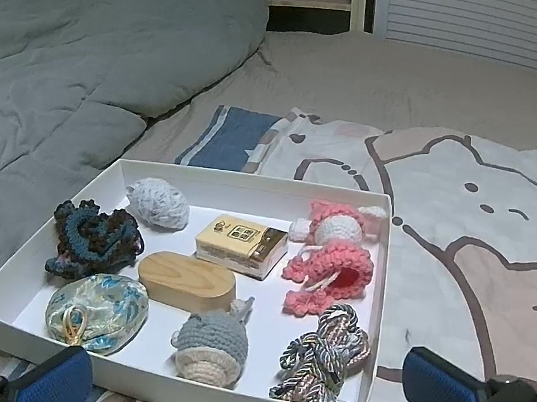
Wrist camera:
Given the yellow card box at <242, 245>, is the silk pouch left or right of it in the image?

Left

is the white knitted ball down or up from the grey crochet mushroom in the frame

Up

In screen terms, is the grey crochet mushroom up or down from the dark scrunchie?

Down

Would the wooden oval case at <186, 286> be too wide to fit between fingers spread 9 cm apart?

No

For a robot that picked up the yellow card box at <242, 245>, which way would it carry it to reach the dark scrunchie, left or right in the frame?

Left

Compared with the silk pouch, is the grey crochet mushroom further right or left in the photo?

Right

The wooden oval case at <186, 286>: which way does the silk pouch have to move to get there, right or left?

Right

